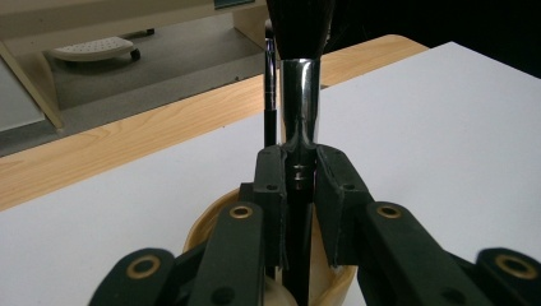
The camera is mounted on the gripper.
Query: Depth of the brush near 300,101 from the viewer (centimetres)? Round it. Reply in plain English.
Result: The depth of the brush near 300,101 is 9 cm.
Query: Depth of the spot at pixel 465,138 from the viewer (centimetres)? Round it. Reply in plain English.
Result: The depth of the spot at pixel 465,138 is 28 cm.
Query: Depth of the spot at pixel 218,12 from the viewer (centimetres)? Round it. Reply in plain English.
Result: The depth of the spot at pixel 218,12 is 128 cm.
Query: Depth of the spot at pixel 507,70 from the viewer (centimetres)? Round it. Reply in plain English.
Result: The depth of the spot at pixel 507,70 is 38 cm.
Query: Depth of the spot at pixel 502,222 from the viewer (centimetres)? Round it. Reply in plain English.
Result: The depth of the spot at pixel 502,222 is 21 cm.
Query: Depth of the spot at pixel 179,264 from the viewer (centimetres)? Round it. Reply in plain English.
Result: The depth of the spot at pixel 179,264 is 6 cm.
